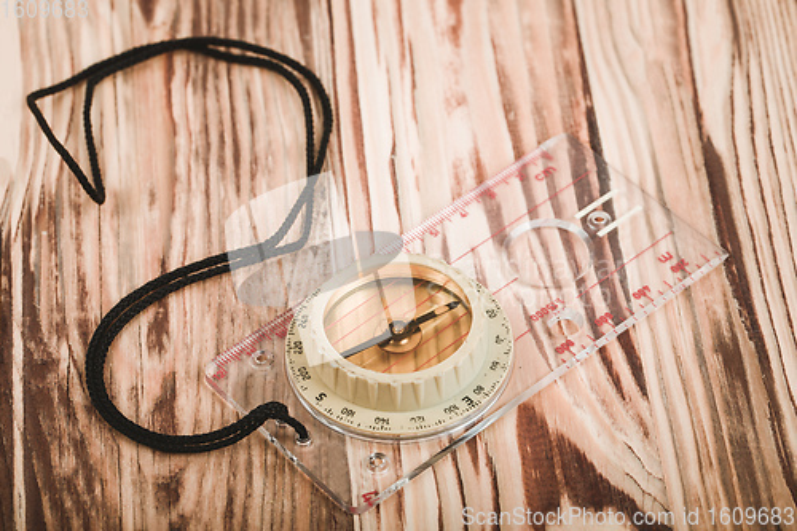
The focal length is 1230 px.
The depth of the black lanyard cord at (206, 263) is 30.2 cm.
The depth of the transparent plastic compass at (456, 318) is 28.4 cm.
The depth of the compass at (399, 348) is 28.0 cm.
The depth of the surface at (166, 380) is 28.5 cm.
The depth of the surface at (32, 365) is 28.7 cm.
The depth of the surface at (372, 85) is 34.7 cm.
